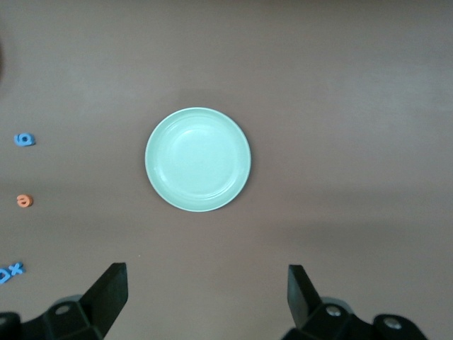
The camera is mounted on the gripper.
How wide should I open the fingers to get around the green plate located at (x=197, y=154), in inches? Approximately 7.8 in.
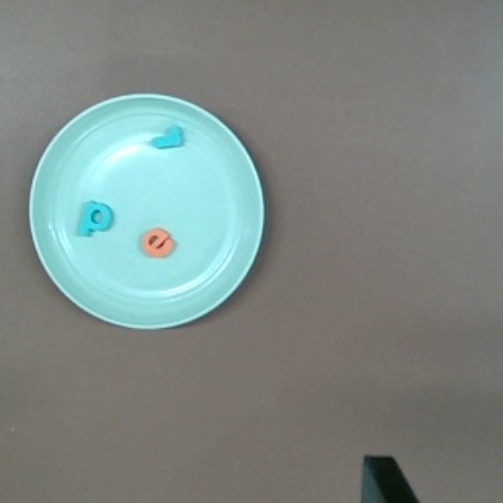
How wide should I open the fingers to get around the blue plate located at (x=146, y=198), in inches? Approximately 7.8 in.
